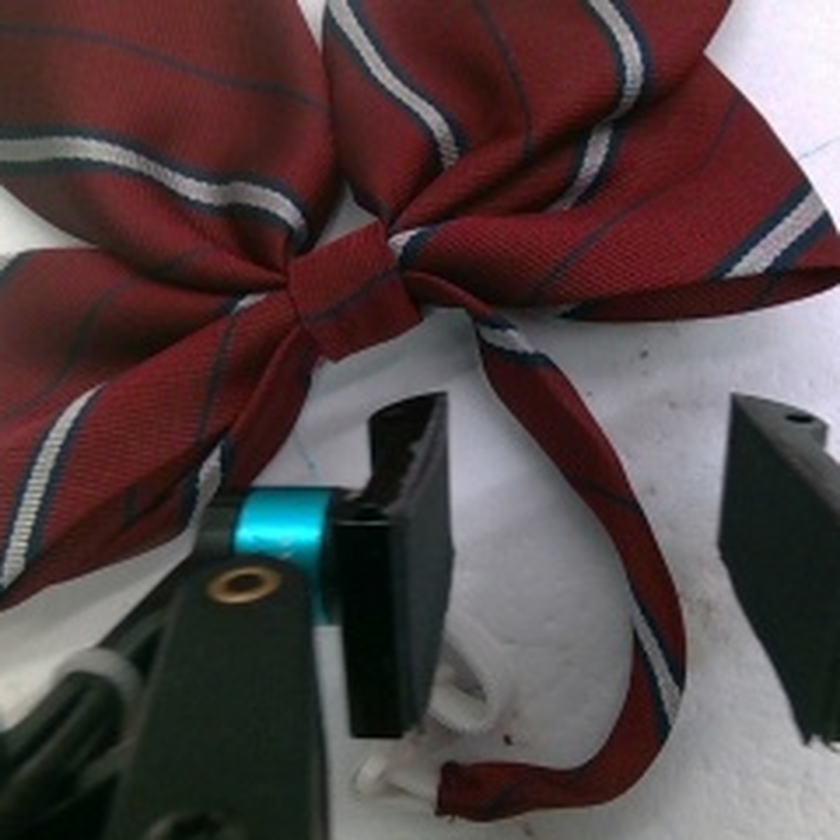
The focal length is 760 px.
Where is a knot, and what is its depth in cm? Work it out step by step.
Location: (358, 306)
Edge pixels: (297, 317), (397, 274)
Apparent size = sqrt((397 - 297)^2 + (317 - 274)^2) = 109 px
True size ≈ 1.7 cm
Depth = focal length * true size / apparent size = 760 * 1.7 / 109 = 11.9 cm
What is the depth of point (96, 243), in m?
0.12
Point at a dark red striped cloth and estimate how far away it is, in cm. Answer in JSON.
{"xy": [582, 190], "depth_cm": 11.8}
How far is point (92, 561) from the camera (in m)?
0.11
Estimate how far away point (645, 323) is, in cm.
12.2
